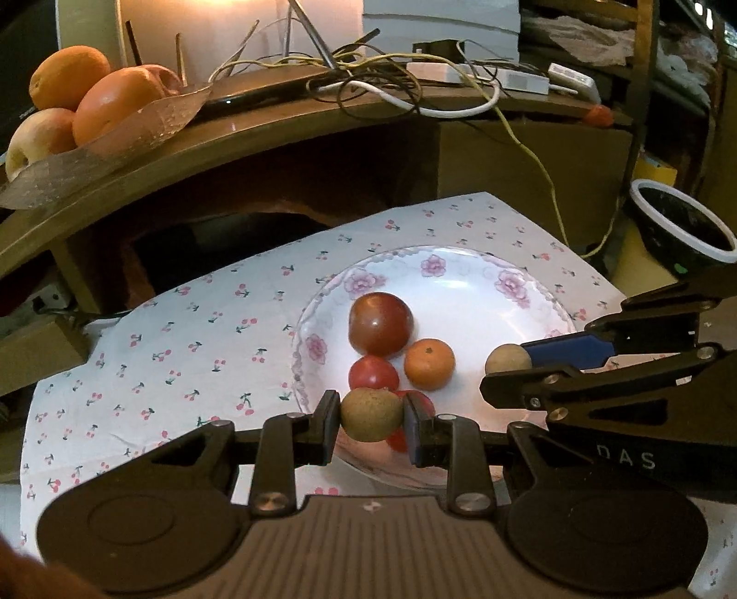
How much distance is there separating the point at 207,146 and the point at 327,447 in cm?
24.0

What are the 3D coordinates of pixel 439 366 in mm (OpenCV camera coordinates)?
(39, 27, 194)

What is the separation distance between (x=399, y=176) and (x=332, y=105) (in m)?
0.163

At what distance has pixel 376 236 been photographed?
0.324 meters

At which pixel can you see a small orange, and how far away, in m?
(429, 363), 0.194 m

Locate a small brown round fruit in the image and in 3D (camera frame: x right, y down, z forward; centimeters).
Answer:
[372, 414], at (0.1, 3.9, 13.9)

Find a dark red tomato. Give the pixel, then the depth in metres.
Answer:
[380,325], 0.203 metres

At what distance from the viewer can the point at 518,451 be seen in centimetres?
8.1

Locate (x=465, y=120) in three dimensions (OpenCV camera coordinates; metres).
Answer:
(0.103, -0.216, 0.318)

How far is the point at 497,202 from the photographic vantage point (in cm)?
36.9

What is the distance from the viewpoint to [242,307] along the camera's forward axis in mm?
275

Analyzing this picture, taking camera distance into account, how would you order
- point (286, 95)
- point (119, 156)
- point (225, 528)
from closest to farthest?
point (225, 528) → point (119, 156) → point (286, 95)

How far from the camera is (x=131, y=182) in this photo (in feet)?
0.663

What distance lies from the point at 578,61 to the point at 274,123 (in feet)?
2.105

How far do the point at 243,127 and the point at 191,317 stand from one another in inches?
6.63

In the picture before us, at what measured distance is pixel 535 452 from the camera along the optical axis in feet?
0.249

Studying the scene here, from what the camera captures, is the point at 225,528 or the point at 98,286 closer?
the point at 225,528

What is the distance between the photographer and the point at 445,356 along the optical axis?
197mm

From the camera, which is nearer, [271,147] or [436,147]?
[271,147]

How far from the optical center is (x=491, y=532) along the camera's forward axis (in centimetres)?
4.8
